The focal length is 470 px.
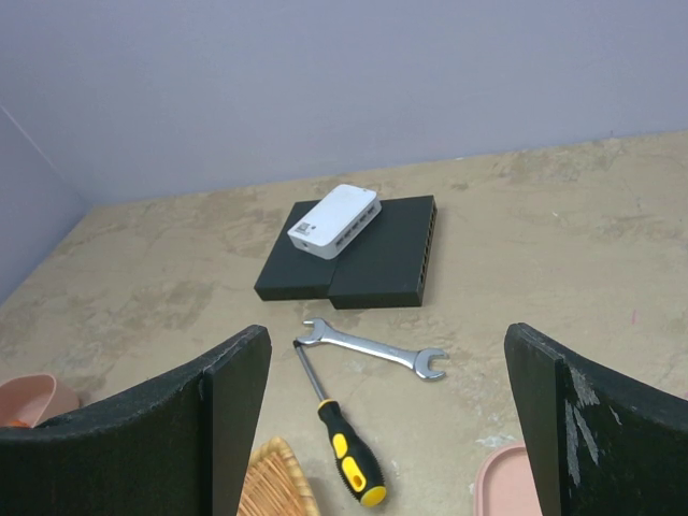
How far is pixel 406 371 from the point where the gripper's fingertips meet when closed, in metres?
0.30

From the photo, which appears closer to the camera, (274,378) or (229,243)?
(274,378)

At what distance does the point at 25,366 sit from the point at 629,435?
28.96 inches

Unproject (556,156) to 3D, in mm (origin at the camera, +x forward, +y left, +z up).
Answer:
(589, -279, 134)

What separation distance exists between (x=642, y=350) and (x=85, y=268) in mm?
770

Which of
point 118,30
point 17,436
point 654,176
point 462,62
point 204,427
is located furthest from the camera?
point 118,30

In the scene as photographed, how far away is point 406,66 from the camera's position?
0.59 metres

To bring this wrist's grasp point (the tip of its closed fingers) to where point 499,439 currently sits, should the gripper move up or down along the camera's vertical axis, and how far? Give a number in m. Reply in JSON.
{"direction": "down", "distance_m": 0.117}

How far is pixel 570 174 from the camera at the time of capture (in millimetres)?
554

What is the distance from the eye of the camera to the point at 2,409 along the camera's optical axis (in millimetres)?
554

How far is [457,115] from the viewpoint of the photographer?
62.1 centimetres

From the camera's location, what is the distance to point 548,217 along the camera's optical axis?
0.51m

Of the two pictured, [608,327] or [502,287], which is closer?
[608,327]

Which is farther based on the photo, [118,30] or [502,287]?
[118,30]

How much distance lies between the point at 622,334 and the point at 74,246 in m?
0.83

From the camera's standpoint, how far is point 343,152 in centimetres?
71.1

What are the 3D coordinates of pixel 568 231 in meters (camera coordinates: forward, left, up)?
(0.490, -0.246, 0.029)

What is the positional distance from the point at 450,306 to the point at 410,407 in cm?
11.6

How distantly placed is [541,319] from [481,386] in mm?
89

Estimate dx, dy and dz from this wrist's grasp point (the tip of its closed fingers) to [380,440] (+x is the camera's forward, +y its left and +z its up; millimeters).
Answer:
(248, -17, -128)

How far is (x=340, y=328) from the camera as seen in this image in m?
0.50

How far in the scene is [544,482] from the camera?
108mm

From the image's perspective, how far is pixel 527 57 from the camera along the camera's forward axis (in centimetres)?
54.4

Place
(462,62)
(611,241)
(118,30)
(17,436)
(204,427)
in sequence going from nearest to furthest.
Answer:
(17,436), (204,427), (611,241), (462,62), (118,30)

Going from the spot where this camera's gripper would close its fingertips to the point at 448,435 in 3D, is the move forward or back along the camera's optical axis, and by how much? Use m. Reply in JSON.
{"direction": "forward", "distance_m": 0.229}

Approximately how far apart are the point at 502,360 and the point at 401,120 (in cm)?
37.8

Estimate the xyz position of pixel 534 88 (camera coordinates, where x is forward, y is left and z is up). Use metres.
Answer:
(0.567, -0.241, 0.214)
